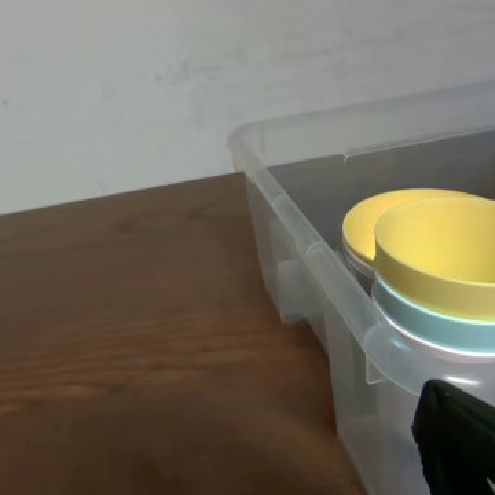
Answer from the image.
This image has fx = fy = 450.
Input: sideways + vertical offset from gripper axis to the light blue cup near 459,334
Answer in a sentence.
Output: The alignment correction needed for the light blue cup near 459,334 in the gripper's own frame is 11.0 cm to the right and 3.9 cm down.
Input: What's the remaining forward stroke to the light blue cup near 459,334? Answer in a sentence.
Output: The axial distance from the jaws to the light blue cup near 459,334 is 7.6 cm.
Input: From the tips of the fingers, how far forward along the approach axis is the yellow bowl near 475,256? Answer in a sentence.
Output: The approach-axis offset between the TCP and the yellow bowl near 475,256 is 11.6 cm.
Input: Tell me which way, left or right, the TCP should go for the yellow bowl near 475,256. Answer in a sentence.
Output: From the hand's current position, the yellow bowl near 475,256 is to the right.
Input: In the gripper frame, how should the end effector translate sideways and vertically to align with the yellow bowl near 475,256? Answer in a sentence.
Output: The alignment correction needed for the yellow bowl near 475,256 in gripper coordinates is 13.4 cm to the right and 2.3 cm down.
